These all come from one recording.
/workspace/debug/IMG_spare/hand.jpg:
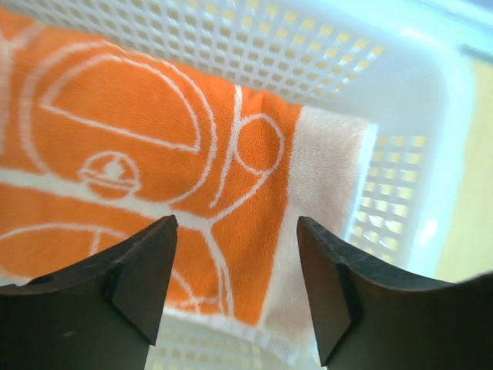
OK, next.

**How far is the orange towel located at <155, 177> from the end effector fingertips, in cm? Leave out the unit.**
8.8

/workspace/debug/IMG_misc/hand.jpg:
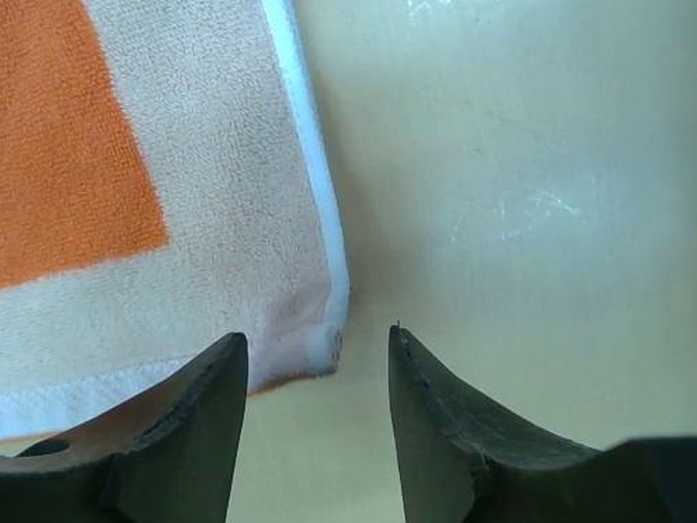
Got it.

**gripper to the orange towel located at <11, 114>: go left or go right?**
left

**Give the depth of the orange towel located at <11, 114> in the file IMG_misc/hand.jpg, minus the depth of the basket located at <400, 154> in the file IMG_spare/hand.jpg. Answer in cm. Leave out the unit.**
-2.3

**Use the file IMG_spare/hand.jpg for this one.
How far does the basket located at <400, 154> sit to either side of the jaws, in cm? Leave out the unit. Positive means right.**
9.7

